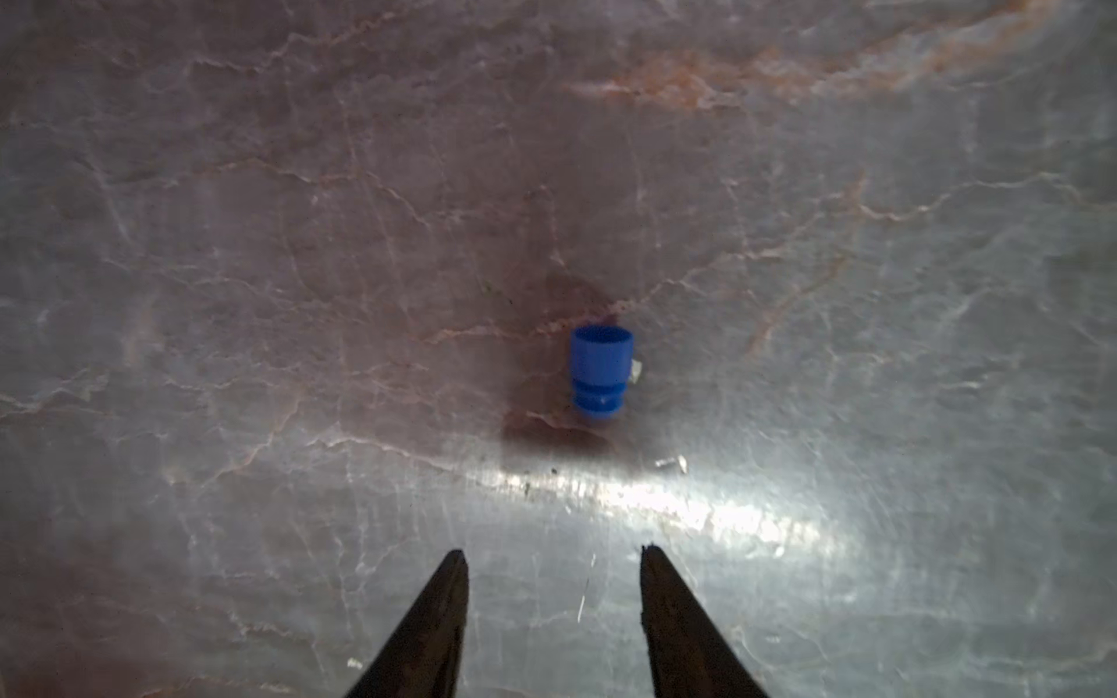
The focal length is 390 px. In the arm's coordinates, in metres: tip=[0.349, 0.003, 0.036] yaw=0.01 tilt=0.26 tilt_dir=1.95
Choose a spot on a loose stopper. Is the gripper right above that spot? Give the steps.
Loose stopper: pixel (603, 370)
Where the gripper would land: (564, 505)
Offset right in the picture ≈ 0.010 m
Offset up in the picture ≈ 0.045 m
Picture right, in the arm's axes = (cos(yaw), sin(yaw)) = (cos(0.01), sin(0.01)) = (1.000, 0.010)
Picture up, in the arm's axes = (-sin(yaw), cos(yaw)) = (-0.010, 1.000)
Move = offset right × picture right + offset up × picture up = 0.010 × (1.000, 0.010) + 0.045 × (-0.010, 1.000) = (0.010, 0.045) m
Goal = tip + move = (0.349, 0.003) + (0.010, 0.045) = (0.359, 0.048) m
Distance to move = √(0.010² + 0.045²) = 0.046 m
Lined up (within 0.02 m)? 0.046 ≥ 0.02, so no
